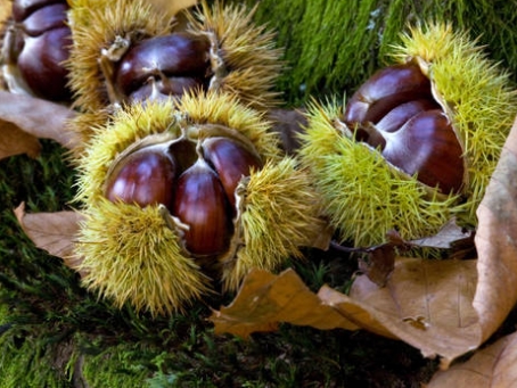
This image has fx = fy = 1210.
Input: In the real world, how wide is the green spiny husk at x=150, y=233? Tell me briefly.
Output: Best guess: 7.2 centimeters.
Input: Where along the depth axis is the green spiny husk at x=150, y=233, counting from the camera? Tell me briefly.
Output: I'd say 35.7 centimeters.
